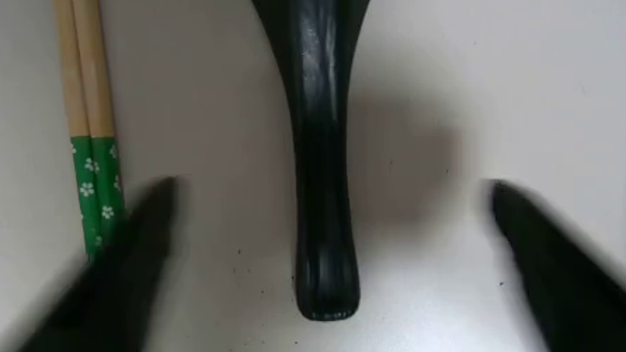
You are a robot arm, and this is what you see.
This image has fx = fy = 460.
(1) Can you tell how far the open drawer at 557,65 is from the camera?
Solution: 16.6 centimeters
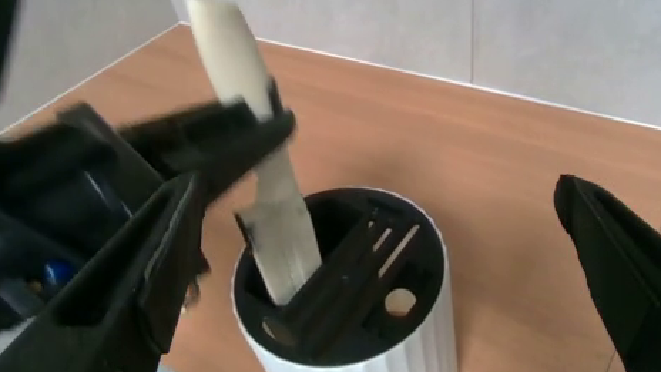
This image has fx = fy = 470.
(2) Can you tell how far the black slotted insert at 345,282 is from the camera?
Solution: 30.7 centimeters
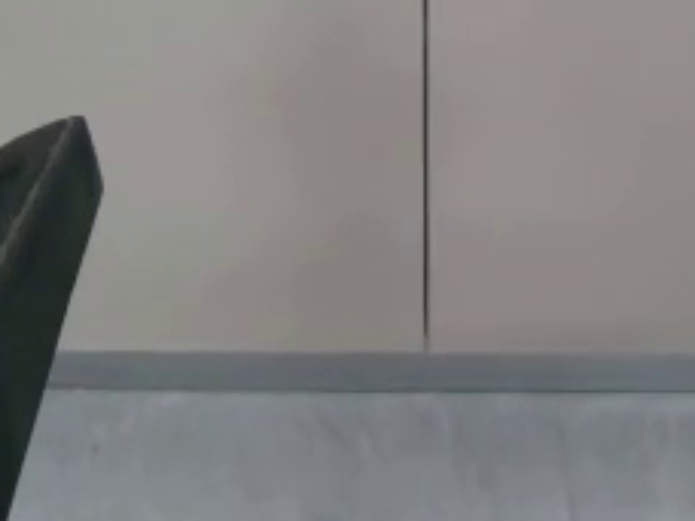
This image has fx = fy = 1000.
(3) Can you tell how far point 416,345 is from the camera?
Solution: 86.3 centimeters
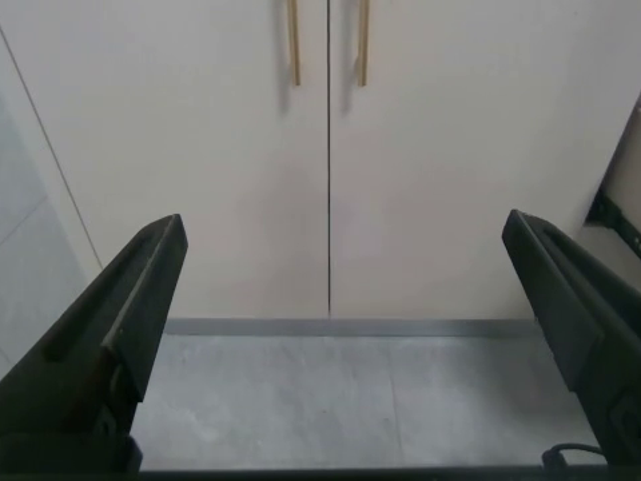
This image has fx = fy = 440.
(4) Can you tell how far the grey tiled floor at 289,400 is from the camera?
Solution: 85.0 centimeters
